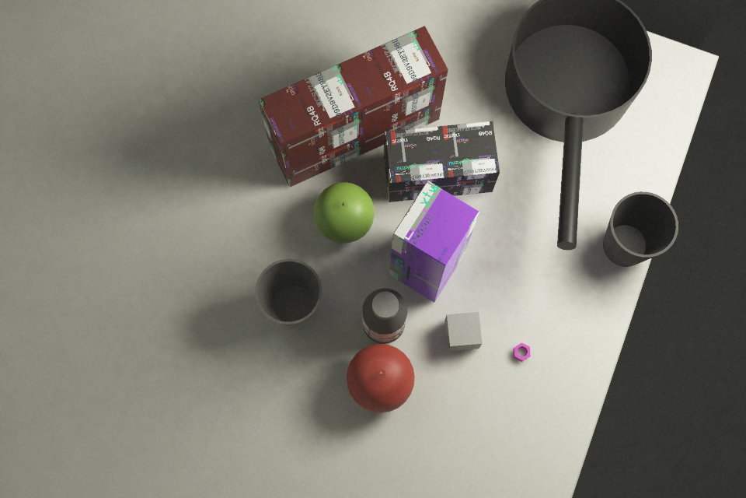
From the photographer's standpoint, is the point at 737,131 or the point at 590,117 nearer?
the point at 590,117

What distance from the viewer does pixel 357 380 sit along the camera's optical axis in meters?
1.28

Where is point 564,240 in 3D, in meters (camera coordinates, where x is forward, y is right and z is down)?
(1.258, 0.217, -0.009)

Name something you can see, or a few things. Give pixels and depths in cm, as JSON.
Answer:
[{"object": "bottle", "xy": [384, 315], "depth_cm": 124.7}, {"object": "block", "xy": [463, 331], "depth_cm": 131.9}]

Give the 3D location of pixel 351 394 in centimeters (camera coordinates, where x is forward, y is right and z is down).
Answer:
(129.2, -2.5, 16.9)

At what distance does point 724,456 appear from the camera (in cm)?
200.8

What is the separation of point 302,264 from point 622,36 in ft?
1.67

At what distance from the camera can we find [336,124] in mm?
1269

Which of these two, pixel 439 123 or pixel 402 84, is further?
pixel 439 123

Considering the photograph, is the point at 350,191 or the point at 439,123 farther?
the point at 439,123

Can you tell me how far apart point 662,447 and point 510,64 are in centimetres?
93.8

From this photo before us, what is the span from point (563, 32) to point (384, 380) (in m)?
0.53

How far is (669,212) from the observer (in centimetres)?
130.0

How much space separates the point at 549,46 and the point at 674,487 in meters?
0.94

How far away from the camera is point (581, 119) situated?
1.33 meters

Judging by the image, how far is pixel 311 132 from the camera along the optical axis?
4.118 feet

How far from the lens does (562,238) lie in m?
1.26

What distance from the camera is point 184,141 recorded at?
1415mm
